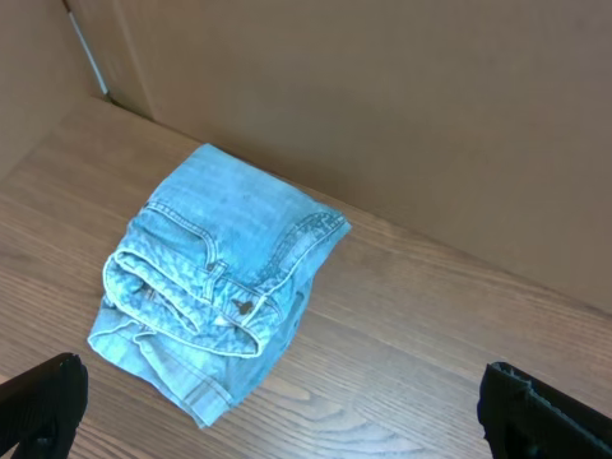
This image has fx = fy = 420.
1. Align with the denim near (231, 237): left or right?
Left.
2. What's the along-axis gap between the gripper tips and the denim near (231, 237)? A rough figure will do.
14 in.
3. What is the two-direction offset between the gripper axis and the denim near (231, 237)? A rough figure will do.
Left by 2 in, down by 6 in.
